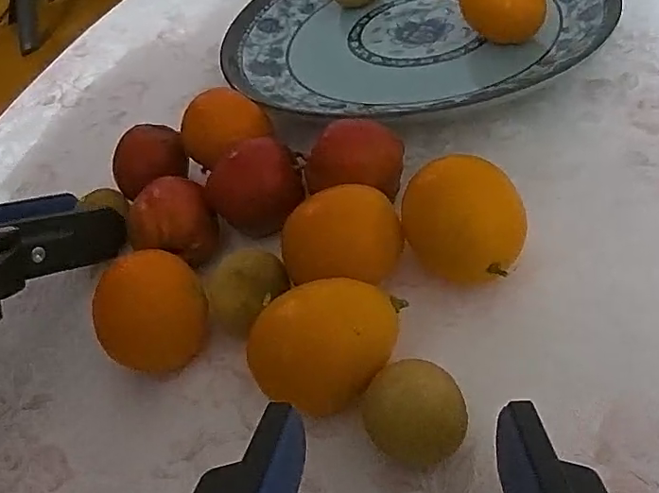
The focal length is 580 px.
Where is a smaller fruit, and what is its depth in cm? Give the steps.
Position in the image: (414, 416)
Endpoints: (371, 381), (461, 445)
Size in pixels = √((461 − 371)² + (445 − 381)²) = 110 px
Physical size ≈ 2.5 cm
Depth = focal length × physical size ÷ size in pixels = 580 × 2.5 ÷ 110 = 13.2 cm
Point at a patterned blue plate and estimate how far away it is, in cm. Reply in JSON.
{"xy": [404, 53], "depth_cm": 23.4}
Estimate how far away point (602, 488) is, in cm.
8.8
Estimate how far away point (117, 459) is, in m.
0.15
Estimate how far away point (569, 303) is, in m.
0.16
